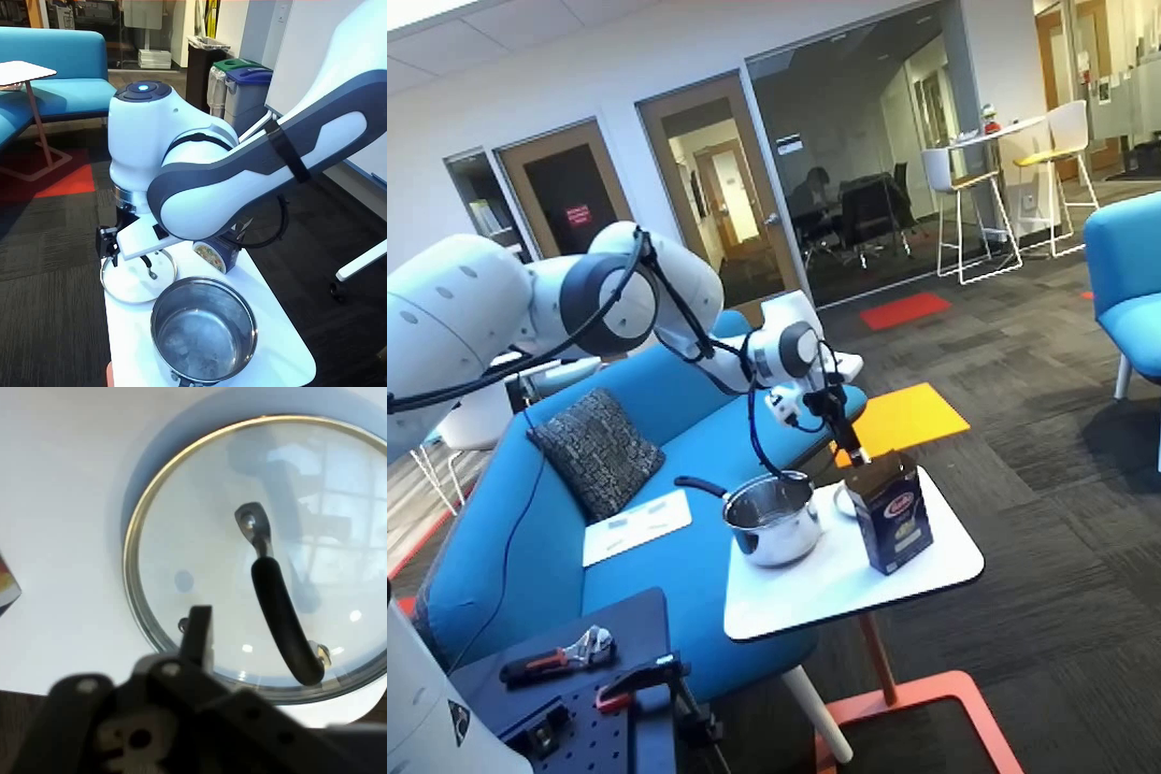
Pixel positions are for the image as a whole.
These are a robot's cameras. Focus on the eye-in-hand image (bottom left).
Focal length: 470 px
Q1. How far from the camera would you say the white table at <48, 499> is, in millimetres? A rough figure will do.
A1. 237 mm

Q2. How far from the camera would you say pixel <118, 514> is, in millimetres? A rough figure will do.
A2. 234 mm

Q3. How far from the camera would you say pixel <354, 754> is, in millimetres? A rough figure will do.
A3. 81 mm

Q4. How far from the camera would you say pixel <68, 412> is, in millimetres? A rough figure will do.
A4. 215 mm

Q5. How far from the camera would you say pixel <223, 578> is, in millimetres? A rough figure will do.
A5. 237 mm

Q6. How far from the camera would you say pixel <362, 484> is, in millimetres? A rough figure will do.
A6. 210 mm

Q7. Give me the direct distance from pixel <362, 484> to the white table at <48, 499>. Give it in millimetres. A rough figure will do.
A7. 151 mm

